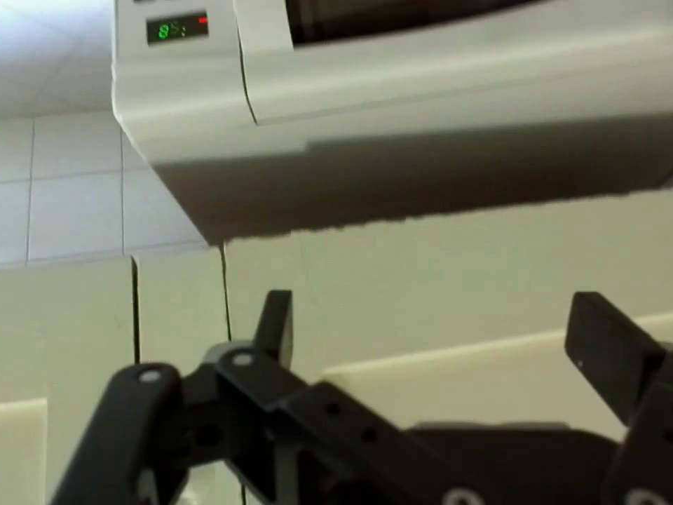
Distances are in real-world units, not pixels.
<question>How far does the spot at [452, 143] sit from the spot at [143, 316]?</question>
<answer>24.7 centimeters</answer>
<question>distance camera the spot at [279, 42]</question>
<answer>30.9 centimeters</answer>
<question>distance from the spot at [146, 445] to the spot at [491, 448]?</question>
<answer>6.0 centimeters</answer>
<question>What distance separates the spot at [452, 143] from the camera?</question>
<answer>38.3 centimeters</answer>
<question>Estimate how far from the lens the spot at [643, 433] is.</question>
<answer>8.5 centimeters</answer>
<question>The spot at [303, 214] farther than the spot at [146, 445] by?</question>
<answer>36.8 centimeters</answer>
